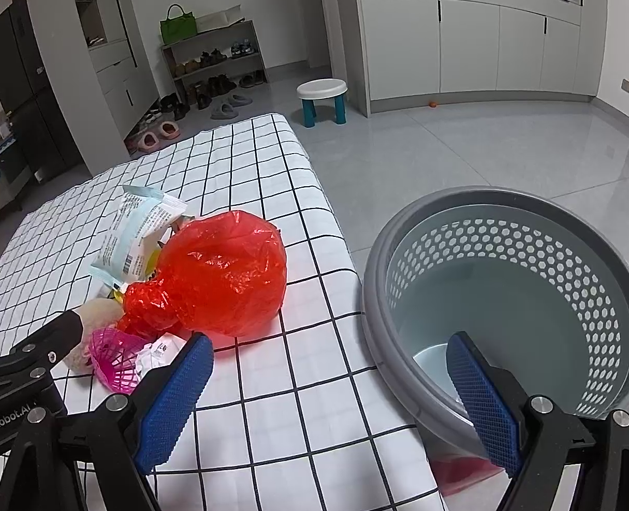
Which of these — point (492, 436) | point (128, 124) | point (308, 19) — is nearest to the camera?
point (492, 436)

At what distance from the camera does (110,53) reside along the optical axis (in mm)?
1499

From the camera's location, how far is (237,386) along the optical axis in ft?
0.685

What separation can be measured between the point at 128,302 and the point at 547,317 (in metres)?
0.424

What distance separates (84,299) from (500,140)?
1587mm

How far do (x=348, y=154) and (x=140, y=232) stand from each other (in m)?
1.144

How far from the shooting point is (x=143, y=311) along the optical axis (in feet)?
0.699

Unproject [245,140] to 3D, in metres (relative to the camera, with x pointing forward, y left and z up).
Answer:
(0.501, 0.116, 0.192)

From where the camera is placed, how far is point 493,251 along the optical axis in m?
0.326

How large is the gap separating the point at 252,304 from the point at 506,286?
0.303 m

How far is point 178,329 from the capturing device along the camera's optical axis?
24.3cm

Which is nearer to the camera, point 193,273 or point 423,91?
point 193,273

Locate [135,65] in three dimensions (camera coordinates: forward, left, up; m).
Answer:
(1.929, 1.463, 1.528)

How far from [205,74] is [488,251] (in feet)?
9.394

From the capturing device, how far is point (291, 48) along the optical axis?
2470 millimetres

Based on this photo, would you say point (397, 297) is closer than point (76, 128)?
Yes

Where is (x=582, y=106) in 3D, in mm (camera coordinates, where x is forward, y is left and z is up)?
(1542, -1979, 1131)

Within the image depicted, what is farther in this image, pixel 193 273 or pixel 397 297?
pixel 397 297

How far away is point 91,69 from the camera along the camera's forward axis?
1.287m

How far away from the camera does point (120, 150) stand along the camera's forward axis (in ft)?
5.622

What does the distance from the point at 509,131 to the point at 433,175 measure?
0.647 meters

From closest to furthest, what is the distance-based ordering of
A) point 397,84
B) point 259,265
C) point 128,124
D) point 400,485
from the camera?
1. point 400,485
2. point 259,265
3. point 397,84
4. point 128,124

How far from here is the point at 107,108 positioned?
150.2 cm
